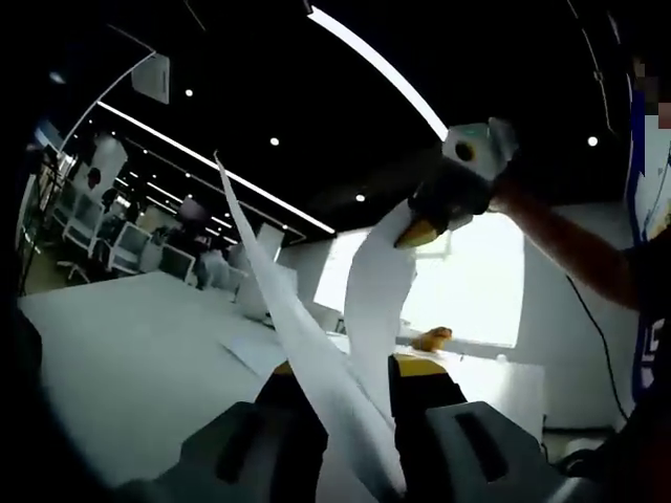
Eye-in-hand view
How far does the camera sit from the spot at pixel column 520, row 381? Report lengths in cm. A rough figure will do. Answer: 56
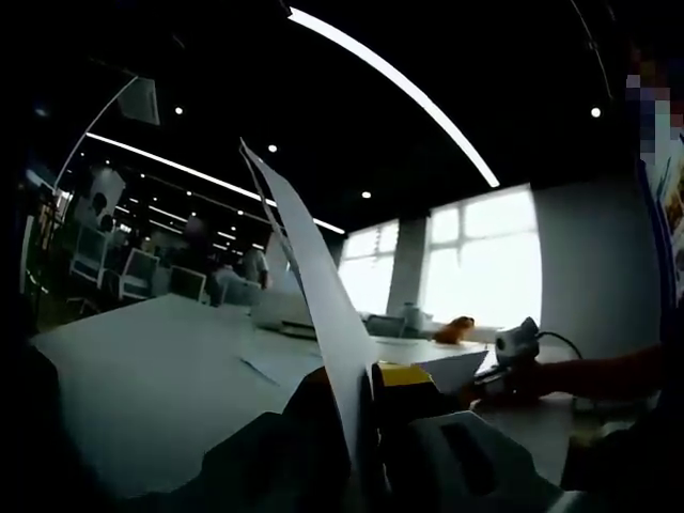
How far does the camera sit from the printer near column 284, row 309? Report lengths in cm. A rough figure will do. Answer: 80
